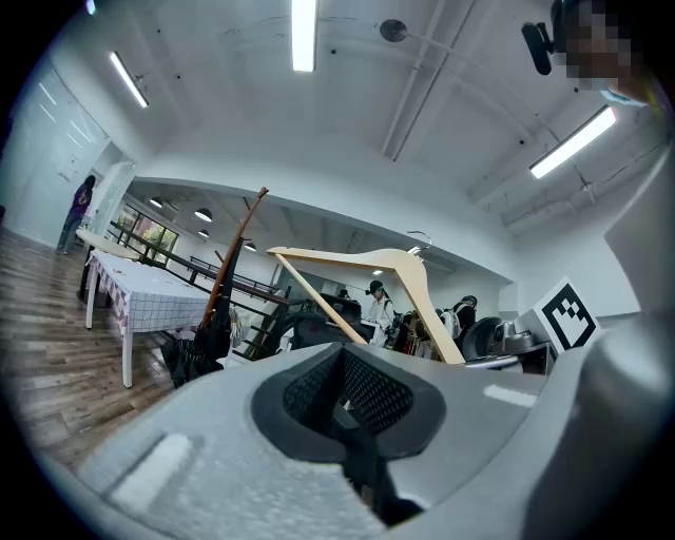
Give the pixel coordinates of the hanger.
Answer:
(406, 276)

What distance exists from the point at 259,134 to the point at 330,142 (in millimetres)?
1262

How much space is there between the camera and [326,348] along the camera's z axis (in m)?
0.099

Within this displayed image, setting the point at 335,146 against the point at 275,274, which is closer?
the point at 335,146

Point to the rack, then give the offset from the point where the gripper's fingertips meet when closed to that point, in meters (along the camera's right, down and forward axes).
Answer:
(229, 254), offset (-0.676, -0.129, 0.754)

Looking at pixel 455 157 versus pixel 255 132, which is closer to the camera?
pixel 455 157

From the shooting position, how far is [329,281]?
601.0 centimetres

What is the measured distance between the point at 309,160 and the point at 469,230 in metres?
2.644

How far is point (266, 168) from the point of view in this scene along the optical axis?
6.495 ft

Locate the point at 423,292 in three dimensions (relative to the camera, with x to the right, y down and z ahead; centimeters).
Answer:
(11.0, 3.3, 19.1)

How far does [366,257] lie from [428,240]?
201.0 cm

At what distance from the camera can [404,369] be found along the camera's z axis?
2.70 inches

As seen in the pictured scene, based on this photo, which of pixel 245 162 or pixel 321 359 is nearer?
pixel 321 359

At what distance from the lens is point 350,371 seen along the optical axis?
9.3 centimetres

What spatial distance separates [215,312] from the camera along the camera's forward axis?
755 millimetres

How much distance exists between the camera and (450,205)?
207.6 centimetres

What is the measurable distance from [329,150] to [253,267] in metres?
5.806

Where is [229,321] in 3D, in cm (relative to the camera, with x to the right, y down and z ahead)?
(-64.8, 32.3, 81.2)

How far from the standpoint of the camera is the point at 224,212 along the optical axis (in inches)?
201.42
